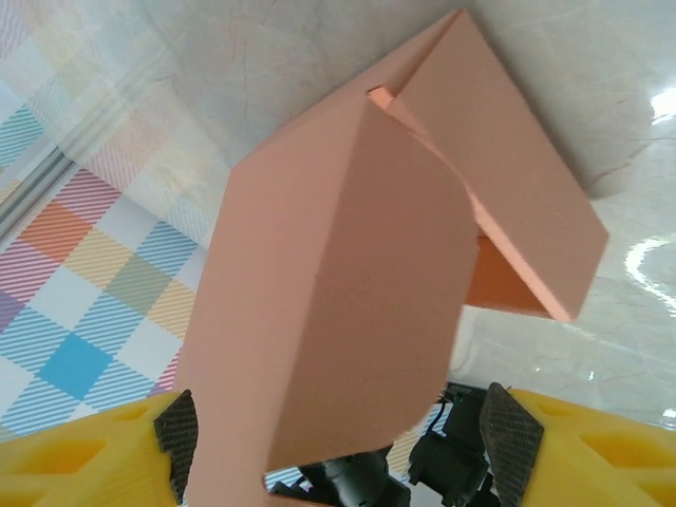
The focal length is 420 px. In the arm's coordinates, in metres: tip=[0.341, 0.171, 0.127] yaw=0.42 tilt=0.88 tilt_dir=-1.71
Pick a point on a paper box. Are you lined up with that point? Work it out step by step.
Paper box: at (349, 285)
Going straight down, the gripper lands at: (490, 149)
Gap right in the picture ≈ -0.014 m
Gap up in the picture ≈ -0.007 m
Picture right, in the arm's axes = (cos(yaw), sin(yaw)) = (cos(0.42), sin(0.42)) = (0.913, 0.408)
Picture up, in the arm's axes = (-sin(yaw), cos(yaw)) = (-0.408, 0.913)
Move = gap right × picture right + gap up × picture up = -0.014 × (0.913, 0.408) + (-0.007) × (-0.408, 0.913) = (-0.010, -0.012) m
Goal = tip + move = (0.341, 0.171) + (-0.010, -0.012) = (0.331, 0.159) m
Length of the move = √((-0.010)² + (-0.012)²) = 0.016 m
Lined up (within 0.02 m)? 0.016 < 0.02, so yes
